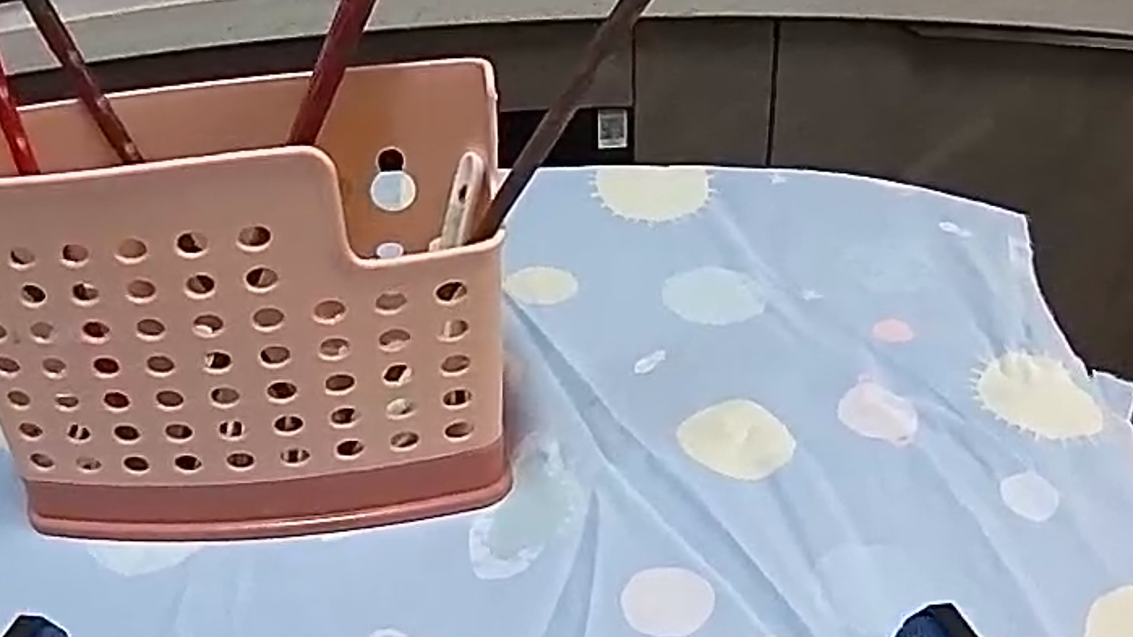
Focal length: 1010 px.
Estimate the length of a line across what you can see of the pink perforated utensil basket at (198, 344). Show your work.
Real span ≈ 15.7 cm
Opposite edges: (198, 85), (244, 534)
Span in the image = √((244 - 198)² + (534 - 85)²) = 451 px
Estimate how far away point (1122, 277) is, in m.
0.910
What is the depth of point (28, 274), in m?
0.286
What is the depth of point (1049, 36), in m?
0.753
